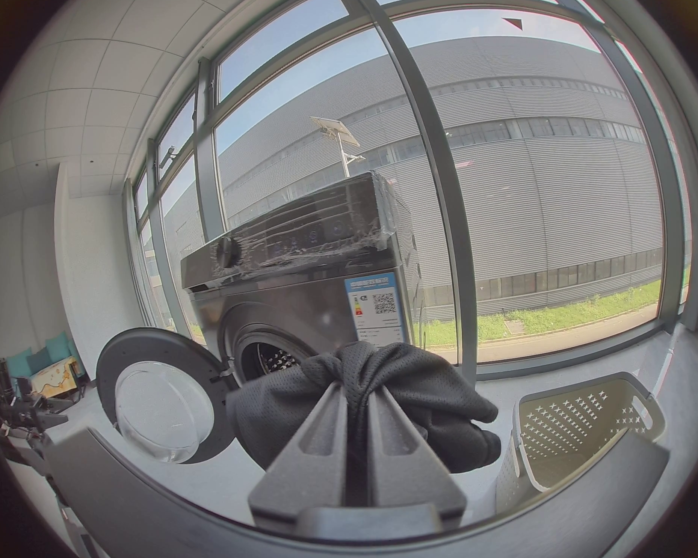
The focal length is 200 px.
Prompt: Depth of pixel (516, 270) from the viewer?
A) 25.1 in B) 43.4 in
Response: A

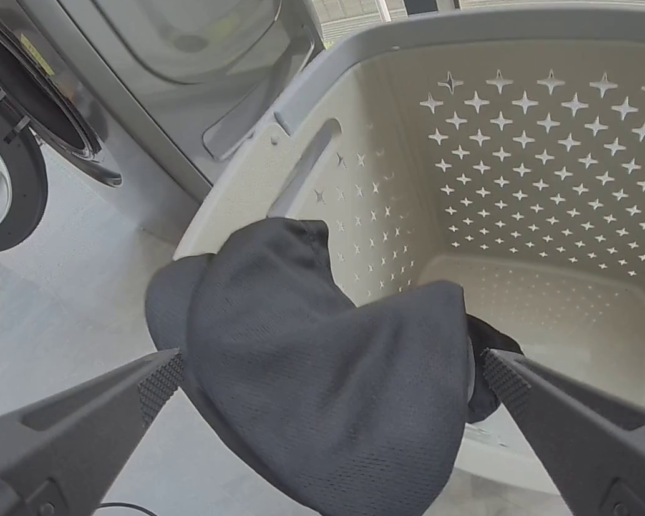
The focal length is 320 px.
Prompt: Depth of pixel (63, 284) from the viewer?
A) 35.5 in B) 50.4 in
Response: A

